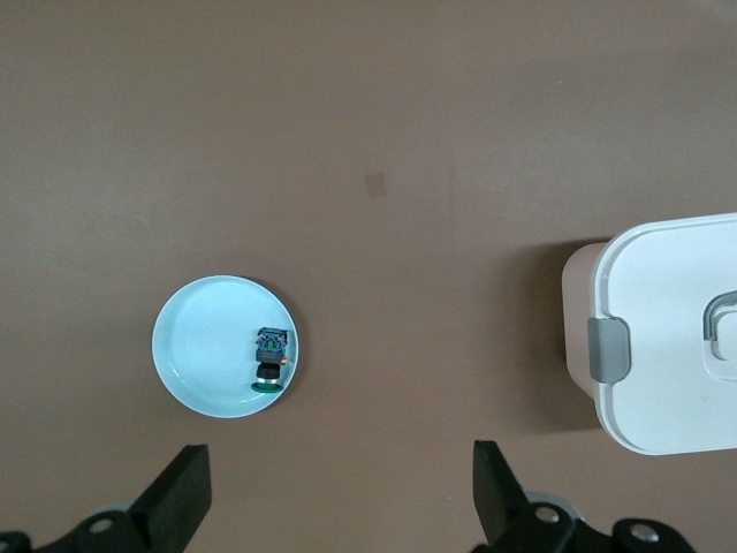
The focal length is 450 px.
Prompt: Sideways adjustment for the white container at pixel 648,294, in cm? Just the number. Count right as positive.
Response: 27.7

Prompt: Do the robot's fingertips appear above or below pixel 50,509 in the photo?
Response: above

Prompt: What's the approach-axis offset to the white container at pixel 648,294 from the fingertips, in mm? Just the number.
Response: 267

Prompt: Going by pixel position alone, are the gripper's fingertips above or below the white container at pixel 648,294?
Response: below

